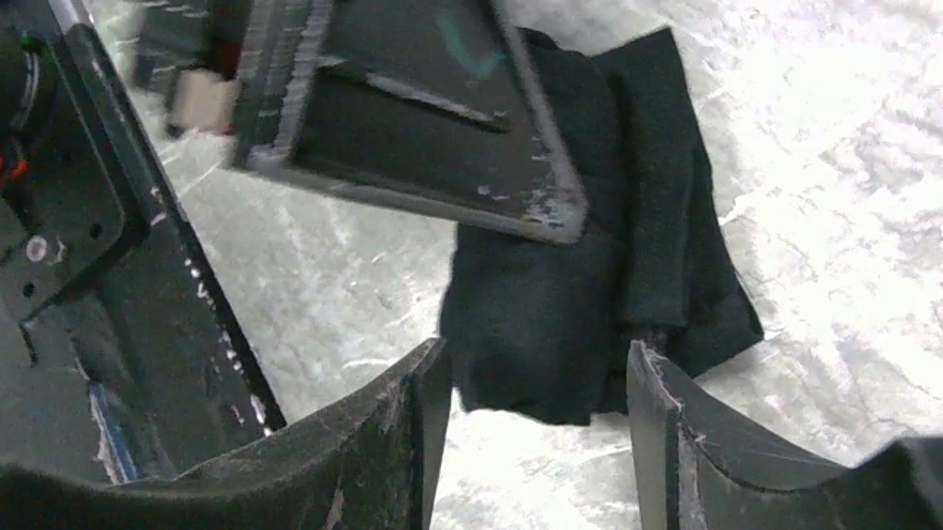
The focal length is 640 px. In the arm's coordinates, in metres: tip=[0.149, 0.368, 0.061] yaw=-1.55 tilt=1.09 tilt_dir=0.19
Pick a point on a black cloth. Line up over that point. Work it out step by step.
Black cloth: pixel (548, 305)
Going straight down, the gripper lands at: (556, 360)
Error right in the image ~ -0.002 m
Error up in the image ~ 0.013 m
Image right, in the arm's axes = (cos(yaw), sin(yaw)) = (cos(-1.55), sin(-1.55)) = (0.021, -1.000)
Image up, in the arm's axes = (-sin(yaw), cos(yaw)) = (1.000, 0.021)
Move = error right * image right + error up * image up = -0.002 * (0.021, -1.000) + 0.013 * (1.000, 0.021) = (0.013, 0.002) m
New position = tip + move = (0.149, 0.368) + (0.013, 0.002) = (0.162, 0.370) m
Length of the move = sqrt(0.013**2 + 0.002**2) = 0.013 m
Lined up already (within 0.02 m)? 0.013 < 0.02, so yes
